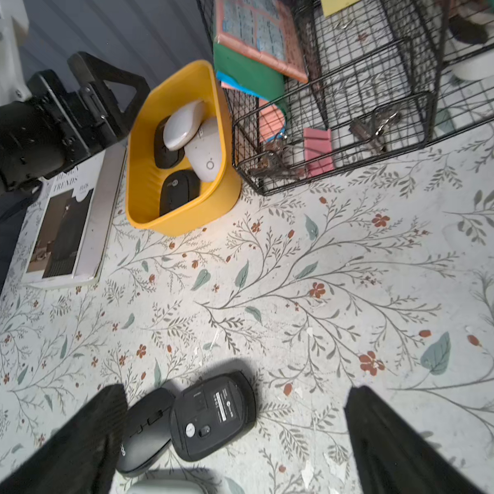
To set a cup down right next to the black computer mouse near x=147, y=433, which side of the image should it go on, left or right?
left
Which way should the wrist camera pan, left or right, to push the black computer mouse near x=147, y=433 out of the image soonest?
right
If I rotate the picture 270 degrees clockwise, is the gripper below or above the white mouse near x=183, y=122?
above
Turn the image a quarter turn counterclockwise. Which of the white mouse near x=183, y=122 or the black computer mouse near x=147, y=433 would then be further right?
the black computer mouse
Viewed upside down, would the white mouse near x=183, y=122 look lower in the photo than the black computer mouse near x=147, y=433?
yes
